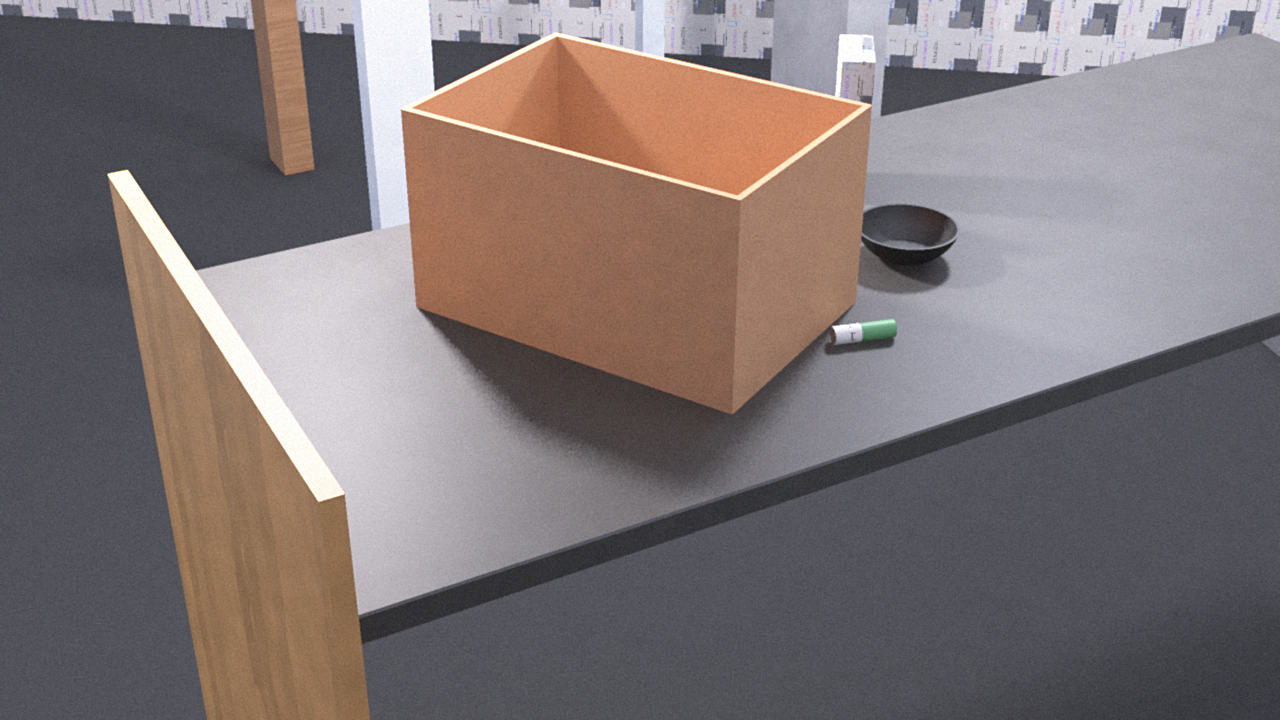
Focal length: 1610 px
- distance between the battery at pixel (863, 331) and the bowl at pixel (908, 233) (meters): 0.25
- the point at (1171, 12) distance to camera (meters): 4.57
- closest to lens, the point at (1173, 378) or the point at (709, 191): point at (709, 191)
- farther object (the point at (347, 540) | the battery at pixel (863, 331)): battery at pixel (863, 331)
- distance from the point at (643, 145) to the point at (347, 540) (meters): 0.69
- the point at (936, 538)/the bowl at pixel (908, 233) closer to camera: bowl at pixel (908, 233)
